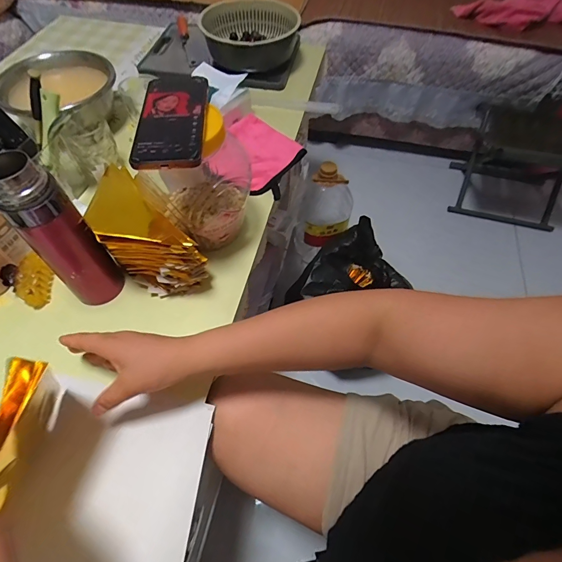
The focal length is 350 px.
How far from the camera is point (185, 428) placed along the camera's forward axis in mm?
405

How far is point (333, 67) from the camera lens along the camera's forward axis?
3.644 ft

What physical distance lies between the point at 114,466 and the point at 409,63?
135.2 centimetres

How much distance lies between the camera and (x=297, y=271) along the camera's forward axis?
113.0cm

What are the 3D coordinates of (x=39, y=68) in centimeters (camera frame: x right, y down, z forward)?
(-47.4, -41.8, 69.1)

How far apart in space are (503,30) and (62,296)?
1459 millimetres

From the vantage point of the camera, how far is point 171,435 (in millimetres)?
399

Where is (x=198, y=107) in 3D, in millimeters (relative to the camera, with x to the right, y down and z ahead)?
(-98, -206, 418)

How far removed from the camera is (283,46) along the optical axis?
77.3cm

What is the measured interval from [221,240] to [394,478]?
1.243 feet

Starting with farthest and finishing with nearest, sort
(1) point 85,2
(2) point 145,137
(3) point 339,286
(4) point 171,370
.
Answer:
(1) point 85,2
(3) point 339,286
(2) point 145,137
(4) point 171,370

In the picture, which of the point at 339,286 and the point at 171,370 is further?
the point at 339,286

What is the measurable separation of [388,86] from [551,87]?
1.614ft

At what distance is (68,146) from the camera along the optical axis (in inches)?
23.05

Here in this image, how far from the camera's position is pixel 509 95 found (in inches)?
44.44

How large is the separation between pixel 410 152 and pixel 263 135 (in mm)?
978

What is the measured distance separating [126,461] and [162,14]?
4.711 ft

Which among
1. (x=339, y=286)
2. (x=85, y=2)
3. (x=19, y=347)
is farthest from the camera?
(x=85, y=2)

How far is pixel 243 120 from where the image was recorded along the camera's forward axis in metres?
0.68

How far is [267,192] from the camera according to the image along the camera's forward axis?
1.992ft

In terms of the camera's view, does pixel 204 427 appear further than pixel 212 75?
No

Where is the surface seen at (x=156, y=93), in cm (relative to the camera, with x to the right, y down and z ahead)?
(-15.4, -23.3, 43.7)
